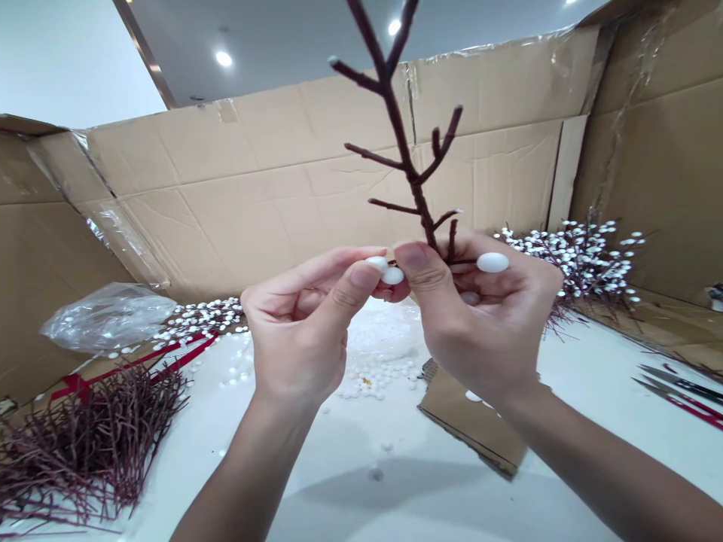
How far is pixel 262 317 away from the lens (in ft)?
0.391

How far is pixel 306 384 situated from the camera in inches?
4.39

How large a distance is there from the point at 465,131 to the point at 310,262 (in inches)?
23.86

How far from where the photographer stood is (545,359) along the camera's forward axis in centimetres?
37.5

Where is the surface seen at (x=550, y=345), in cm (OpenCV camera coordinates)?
(29.7, 15.6, 40.4)

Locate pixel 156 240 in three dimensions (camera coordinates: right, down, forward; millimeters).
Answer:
(-533, -104, 600)

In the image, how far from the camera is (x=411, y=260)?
10.5 centimetres

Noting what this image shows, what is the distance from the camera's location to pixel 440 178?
22.44 inches

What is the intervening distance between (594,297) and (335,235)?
574 mm

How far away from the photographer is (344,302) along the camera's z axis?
0.107 m

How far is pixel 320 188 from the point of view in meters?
0.559

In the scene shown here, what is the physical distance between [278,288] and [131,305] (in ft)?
2.192

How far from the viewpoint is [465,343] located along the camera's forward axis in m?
0.095

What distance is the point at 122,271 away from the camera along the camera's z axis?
63.2 centimetres

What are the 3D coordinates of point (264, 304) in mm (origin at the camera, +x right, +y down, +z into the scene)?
(-50, 23, 122)
